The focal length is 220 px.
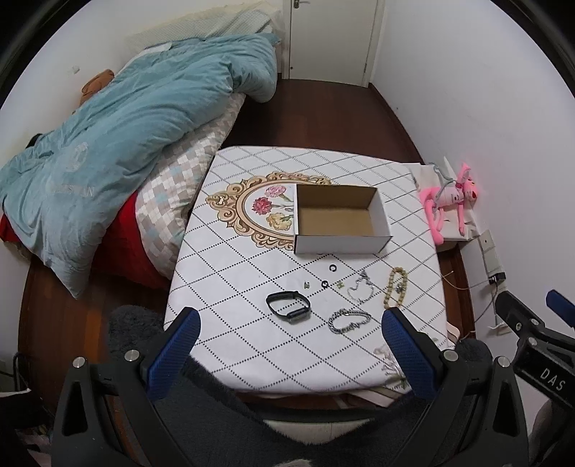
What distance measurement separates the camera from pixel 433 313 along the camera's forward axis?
368 millimetres

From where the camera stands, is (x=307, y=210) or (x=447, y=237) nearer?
(x=307, y=210)

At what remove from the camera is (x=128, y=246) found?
0.451m

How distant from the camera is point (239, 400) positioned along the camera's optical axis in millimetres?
285

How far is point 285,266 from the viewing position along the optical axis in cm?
41.3

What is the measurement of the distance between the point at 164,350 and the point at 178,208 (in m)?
0.472

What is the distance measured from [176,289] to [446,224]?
3.261 ft

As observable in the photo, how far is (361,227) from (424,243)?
0.165 m

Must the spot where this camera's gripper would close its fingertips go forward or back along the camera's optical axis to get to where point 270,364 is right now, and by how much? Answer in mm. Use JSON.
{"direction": "forward", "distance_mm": 196}

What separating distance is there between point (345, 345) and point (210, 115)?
2.327 ft

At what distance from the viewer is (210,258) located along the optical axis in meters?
0.414

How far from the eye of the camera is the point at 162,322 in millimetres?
342

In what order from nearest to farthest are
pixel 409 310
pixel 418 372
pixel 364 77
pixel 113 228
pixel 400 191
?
pixel 418 372 < pixel 409 310 < pixel 113 228 < pixel 400 191 < pixel 364 77

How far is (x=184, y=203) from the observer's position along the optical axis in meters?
0.490

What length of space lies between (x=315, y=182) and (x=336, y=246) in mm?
194

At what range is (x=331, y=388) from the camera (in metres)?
0.313

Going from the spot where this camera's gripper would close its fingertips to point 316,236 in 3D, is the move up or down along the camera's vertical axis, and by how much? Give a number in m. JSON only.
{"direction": "up", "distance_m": 0.047}

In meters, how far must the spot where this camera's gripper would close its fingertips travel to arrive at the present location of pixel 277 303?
0.258

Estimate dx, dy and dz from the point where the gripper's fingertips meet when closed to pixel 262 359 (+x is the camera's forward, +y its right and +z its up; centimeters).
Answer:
(20.0, -4.6, -15.7)

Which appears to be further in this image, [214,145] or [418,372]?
[214,145]

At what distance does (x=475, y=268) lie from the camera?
72.0 centimetres

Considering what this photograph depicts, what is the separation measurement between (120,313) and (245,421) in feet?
0.933

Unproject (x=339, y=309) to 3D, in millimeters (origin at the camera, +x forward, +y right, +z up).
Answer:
(376, 88, -116)

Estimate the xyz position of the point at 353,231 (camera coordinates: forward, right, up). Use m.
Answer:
(0.451, 0.135, 0.027)

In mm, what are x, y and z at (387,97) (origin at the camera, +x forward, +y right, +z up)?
(1512, 881, 1319)

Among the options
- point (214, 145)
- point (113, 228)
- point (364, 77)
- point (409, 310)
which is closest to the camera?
point (409, 310)

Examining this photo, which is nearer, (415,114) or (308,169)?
(308,169)
